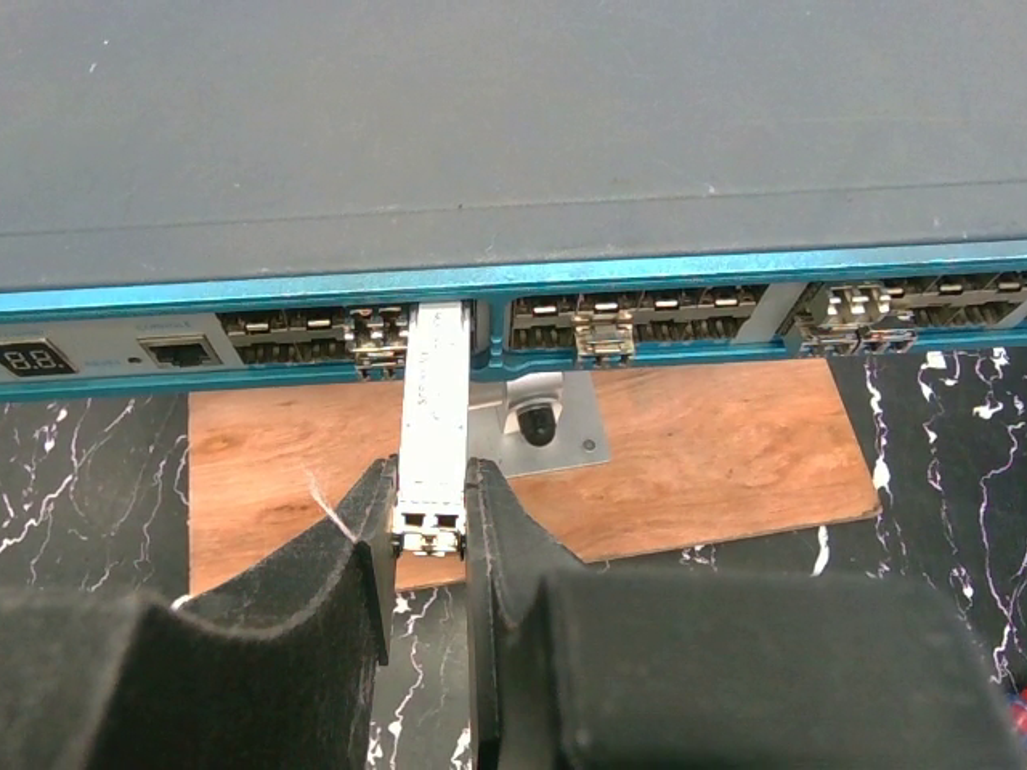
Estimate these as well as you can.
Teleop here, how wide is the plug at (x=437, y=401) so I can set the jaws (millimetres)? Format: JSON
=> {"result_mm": 13}
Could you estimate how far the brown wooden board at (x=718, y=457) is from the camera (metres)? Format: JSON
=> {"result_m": 0.457}
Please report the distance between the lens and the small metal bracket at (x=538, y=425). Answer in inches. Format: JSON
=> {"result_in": 16.3}
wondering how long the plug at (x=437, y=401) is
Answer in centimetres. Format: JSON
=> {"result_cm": 5.2}
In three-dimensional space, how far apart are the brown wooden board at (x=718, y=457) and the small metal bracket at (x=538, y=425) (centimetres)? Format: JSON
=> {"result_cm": 13.3}
